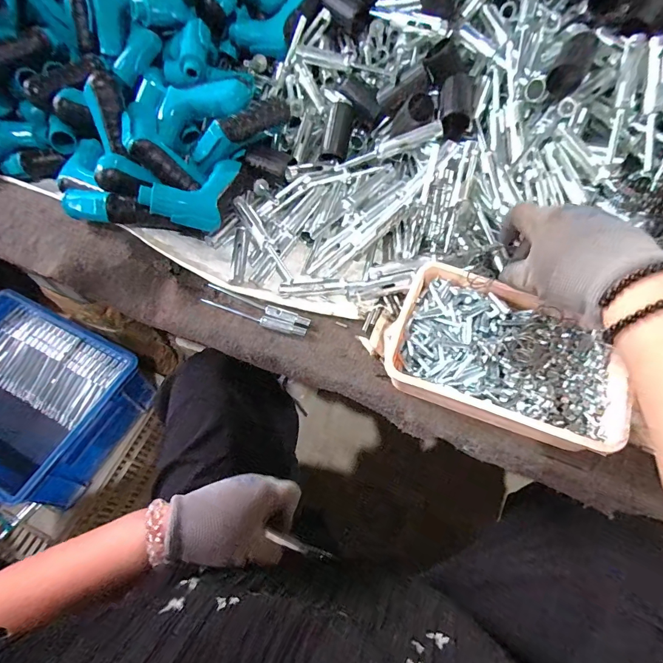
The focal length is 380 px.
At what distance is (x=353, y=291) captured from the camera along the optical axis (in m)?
0.423

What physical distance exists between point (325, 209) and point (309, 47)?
24.9 centimetres

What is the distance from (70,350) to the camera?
64.5 cm

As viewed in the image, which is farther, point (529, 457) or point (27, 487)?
point (27, 487)

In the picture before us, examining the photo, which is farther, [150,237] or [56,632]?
[150,237]

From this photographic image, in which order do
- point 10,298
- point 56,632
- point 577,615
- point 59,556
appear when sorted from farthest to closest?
point 10,298 → point 577,615 → point 59,556 → point 56,632

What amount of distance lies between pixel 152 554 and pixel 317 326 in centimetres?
25.8

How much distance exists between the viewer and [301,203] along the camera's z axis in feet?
1.553

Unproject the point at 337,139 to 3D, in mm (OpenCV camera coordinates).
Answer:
(6, -239, 490)

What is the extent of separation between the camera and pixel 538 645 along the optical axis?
37.7cm

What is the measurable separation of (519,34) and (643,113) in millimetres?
157

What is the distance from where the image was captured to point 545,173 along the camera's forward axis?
438mm

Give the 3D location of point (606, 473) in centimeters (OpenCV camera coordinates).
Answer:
(23.4, 12.2, 33.1)

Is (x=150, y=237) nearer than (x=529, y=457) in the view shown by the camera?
No

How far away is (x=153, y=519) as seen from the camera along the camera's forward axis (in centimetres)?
31.0

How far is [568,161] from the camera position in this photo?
438 mm

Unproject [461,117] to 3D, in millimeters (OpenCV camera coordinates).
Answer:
(146, -243, 456)

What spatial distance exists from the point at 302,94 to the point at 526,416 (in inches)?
19.05

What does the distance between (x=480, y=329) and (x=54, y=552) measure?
1.429ft

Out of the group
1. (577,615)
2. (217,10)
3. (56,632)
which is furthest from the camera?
(217,10)

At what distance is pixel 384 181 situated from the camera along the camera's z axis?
468 mm

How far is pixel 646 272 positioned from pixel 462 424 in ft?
0.580

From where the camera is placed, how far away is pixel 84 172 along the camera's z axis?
510 mm
